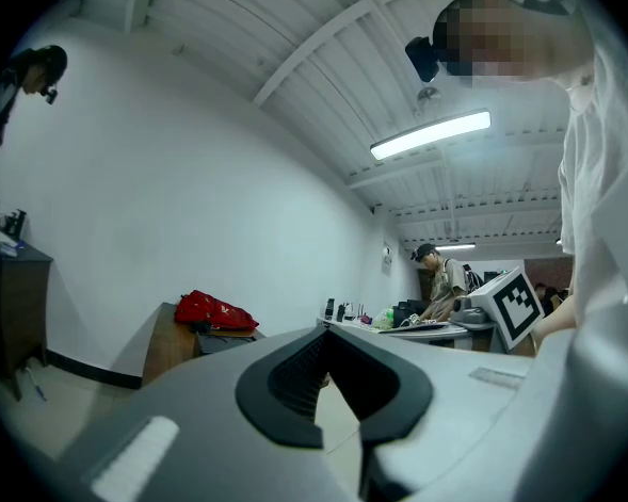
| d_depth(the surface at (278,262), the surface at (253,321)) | 0.45m. |
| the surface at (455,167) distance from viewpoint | 1.60m. |
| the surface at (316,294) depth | 1.80m. |
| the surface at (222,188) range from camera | 1.14m. |
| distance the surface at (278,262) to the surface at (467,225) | 4.00m. |
